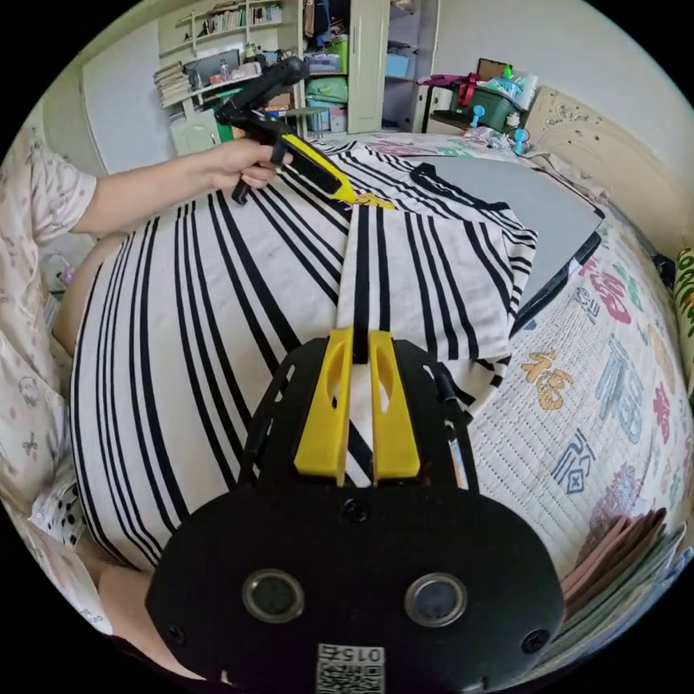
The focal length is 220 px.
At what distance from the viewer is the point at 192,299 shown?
0.761 ft

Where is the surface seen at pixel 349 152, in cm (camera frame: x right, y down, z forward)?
(0.0, -48.1, 42.9)

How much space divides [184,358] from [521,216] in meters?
0.61

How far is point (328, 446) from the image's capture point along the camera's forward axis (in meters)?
0.07

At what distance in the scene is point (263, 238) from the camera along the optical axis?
0.915 ft

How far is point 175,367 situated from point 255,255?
0.546 feet

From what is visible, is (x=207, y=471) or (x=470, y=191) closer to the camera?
(x=207, y=471)

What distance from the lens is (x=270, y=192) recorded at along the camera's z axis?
13.91 inches

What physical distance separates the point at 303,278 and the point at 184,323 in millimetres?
148

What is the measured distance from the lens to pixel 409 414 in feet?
0.24

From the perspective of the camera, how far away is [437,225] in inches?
10.89

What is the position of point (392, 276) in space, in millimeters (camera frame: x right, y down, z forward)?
(48, -74, 227)

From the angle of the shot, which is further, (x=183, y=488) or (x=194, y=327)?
(x=194, y=327)

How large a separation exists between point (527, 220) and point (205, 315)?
23.13 inches

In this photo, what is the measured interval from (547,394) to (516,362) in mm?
52

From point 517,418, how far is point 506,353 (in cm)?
6.5

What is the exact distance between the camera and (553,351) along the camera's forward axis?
200 millimetres

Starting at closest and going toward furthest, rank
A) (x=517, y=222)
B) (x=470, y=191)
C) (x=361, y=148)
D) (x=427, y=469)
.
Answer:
(x=427, y=469), (x=517, y=222), (x=470, y=191), (x=361, y=148)

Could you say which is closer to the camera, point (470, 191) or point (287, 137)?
point (287, 137)

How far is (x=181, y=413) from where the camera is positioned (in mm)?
172

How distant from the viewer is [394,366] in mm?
93

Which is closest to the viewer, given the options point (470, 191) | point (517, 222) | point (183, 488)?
point (183, 488)

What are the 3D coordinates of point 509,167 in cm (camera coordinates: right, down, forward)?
(63.4, -70.1, 55.7)
